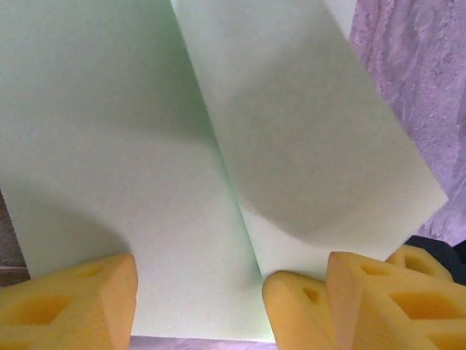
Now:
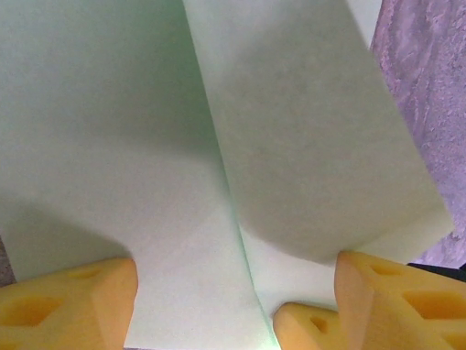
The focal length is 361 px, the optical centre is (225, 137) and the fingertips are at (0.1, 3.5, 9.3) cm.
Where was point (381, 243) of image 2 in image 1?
[374, 223]
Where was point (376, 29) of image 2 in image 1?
[373, 35]
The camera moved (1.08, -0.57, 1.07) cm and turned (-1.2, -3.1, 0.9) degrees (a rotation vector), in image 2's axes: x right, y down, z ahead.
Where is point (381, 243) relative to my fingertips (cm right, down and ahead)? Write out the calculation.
In image 1: (374, 223)
Lens distortion: small
With the camera's turn undone = (374, 223) rotated by (1.2, 3.1, -0.9) degrees = (398, 214)
Parallax in y = 214 - 243 = -29 px
Pixels from centre = 214 - 137 = 77 px
Depth = (focal length * move down - pixels from centre * move ahead) / parallax = (361 * (-0.57) - 77 * 1.07) / (-29) = (-205.77 - 82.39) / (-29) = -288.16 / (-29) = 9.9 cm
Right of the camera = (x - centre x) * depth / focal length = (381 - 225) * 9.9 / 361 = 4.3 cm
Down from the camera = (y - centre y) * depth / focal length = (243 - 137) * 9.9 / 361 = 2.9 cm
From the fingertips = (right, down, depth) - fingertips = (4.3, 2.9, 9.9) - (0.1, 3.5, 9.3) = (4.2, -0.6, 0.6) cm
Between the fingers? maybe
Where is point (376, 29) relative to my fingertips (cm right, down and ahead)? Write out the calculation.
In image 1: (373, 35)
Lens distortion: small
With the camera's turn undone = (373, 35) rotated by (1.2, 3.1, -0.9) degrees = (396, 22)
Parallax in x = 396 - 376 = 20 px
Pixels from centre = 396 - 225 = 171 px
Depth = (focal length * move right - pixels from centre * move ahead) / parallax = (361 * 1.08 - 171 * 1.07) / 20 = (389.88 - 182.97) / 20 = 206.91 / 20 = 10.3 cm
Right of the camera = (x - centre x) * depth / focal length = (376 - 225) * 10.3 / 361 = 4.3 cm
Down from the camera = (y - centre y) * depth / focal length = (29 - 137) * 10.3 / 361 = -3.1 cm
From the fingertips = (right, down, depth) - fingertips = (4.3, -3.1, 10.3) - (0.1, 3.5, 9.3) = (4.2, -6.6, 1.0) cm
Between the fingers? no
